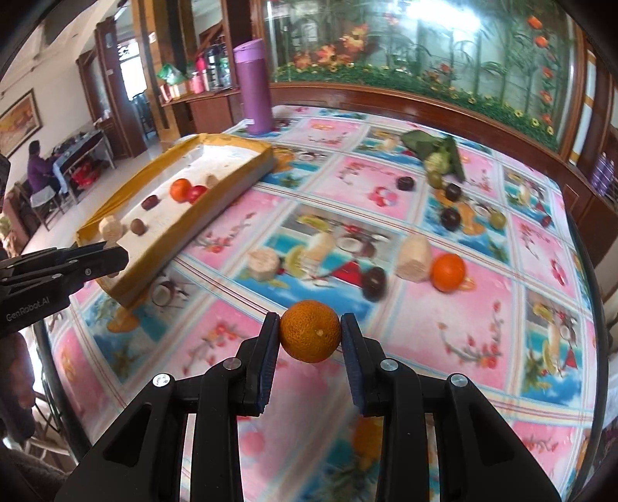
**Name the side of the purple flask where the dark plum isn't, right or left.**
left

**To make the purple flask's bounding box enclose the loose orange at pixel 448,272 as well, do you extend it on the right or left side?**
right

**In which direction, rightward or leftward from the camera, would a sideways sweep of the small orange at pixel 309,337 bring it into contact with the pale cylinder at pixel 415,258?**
rightward

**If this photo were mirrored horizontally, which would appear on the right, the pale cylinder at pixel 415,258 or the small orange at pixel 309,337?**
the small orange

